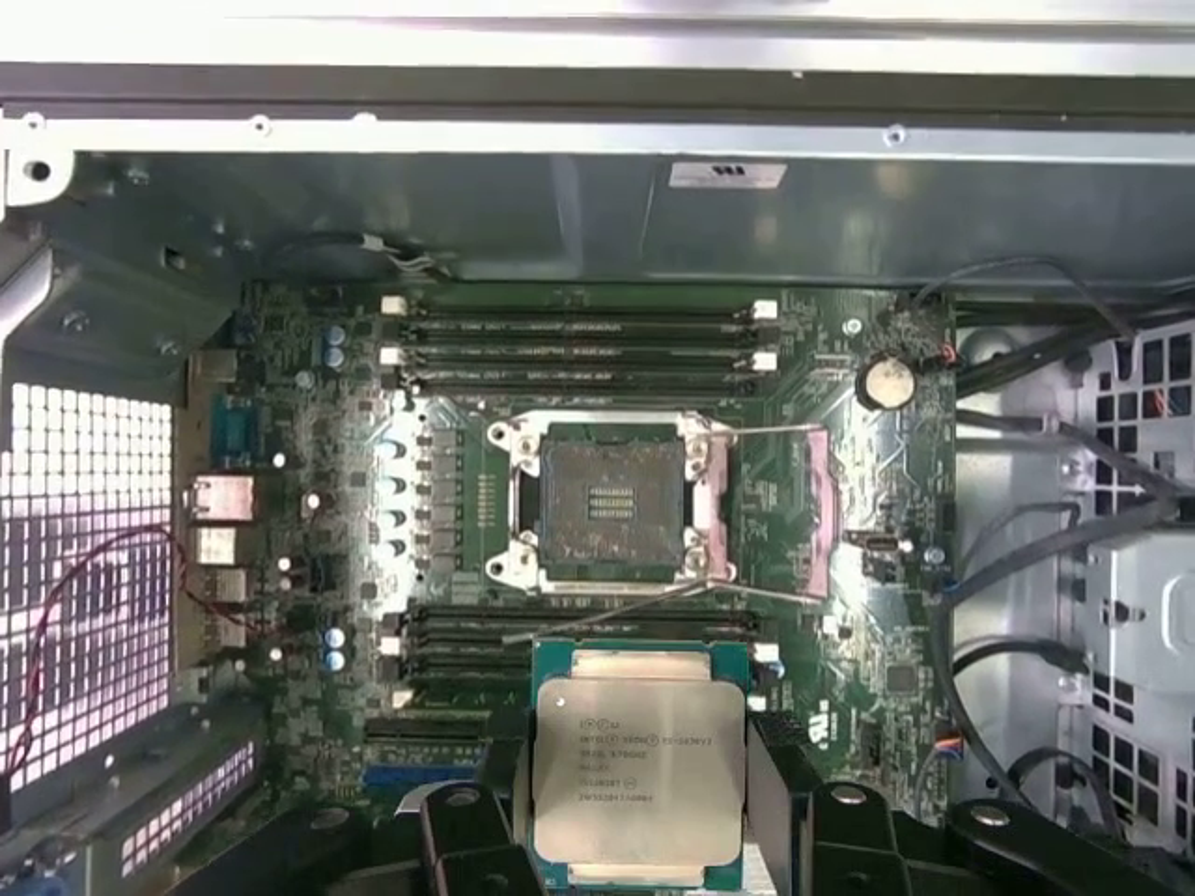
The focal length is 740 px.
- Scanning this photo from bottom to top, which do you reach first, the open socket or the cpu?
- the cpu
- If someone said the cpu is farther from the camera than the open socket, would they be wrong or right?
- wrong
